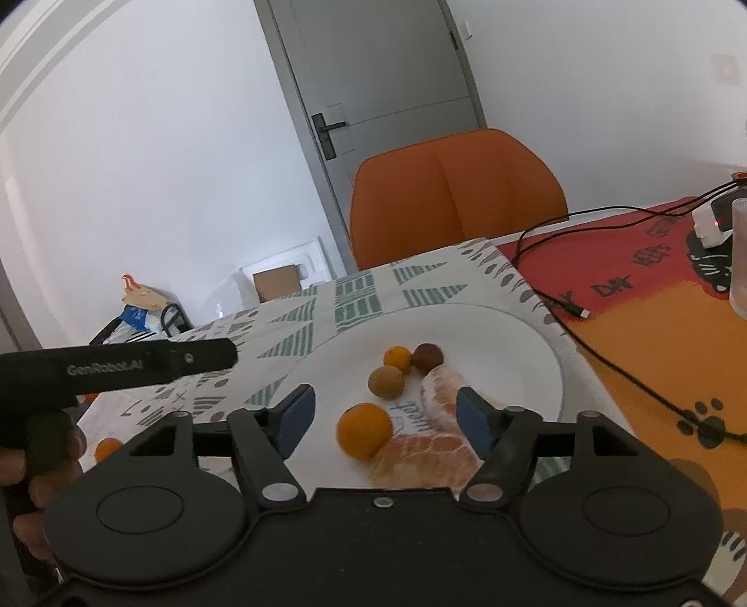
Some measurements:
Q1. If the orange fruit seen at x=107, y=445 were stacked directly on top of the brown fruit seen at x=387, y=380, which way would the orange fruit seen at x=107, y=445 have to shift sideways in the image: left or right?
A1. Right.

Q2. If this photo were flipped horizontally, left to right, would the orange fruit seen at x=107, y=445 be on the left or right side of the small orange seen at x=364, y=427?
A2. Right.

